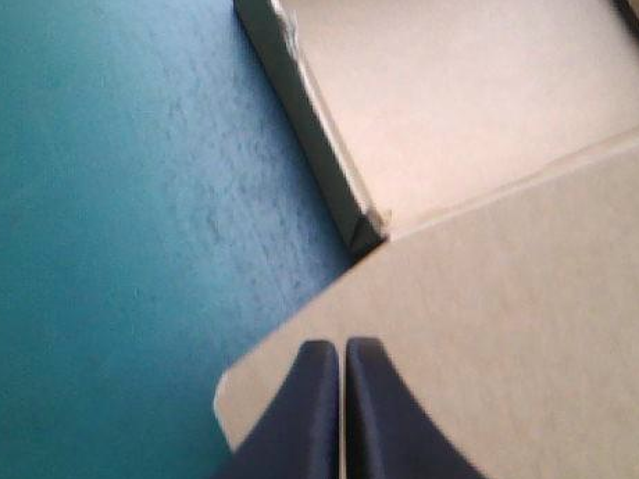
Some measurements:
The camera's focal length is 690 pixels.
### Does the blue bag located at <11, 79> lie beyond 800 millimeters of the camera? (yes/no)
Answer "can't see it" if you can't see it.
can't see it

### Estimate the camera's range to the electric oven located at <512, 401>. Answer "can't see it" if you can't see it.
can't see it

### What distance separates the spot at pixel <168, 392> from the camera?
The depth is 377 millimeters.

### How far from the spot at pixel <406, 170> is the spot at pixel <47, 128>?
211 millimeters

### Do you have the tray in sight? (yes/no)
yes

